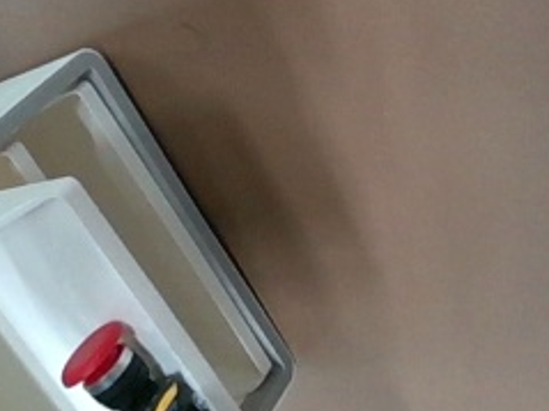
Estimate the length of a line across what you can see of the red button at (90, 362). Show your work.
Real size ≈ 3.9 cm
Endpoints: (71, 386), (123, 323)
Apparent size = √((123 − 71)² + (386 − 323)²) = 82 px
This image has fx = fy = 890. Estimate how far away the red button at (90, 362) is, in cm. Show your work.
Depth = focal length × real size ÷ apparent size = 890 × 3.9 ÷ 82 = 42.3 cm
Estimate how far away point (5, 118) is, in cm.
50.9
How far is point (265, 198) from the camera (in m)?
0.563
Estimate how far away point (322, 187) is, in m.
0.528
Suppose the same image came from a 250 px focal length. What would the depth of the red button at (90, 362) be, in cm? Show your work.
Depth = focal length × real size ÷ apparent size = 250 × 3.9 ÷ 82 = 11.9 cm
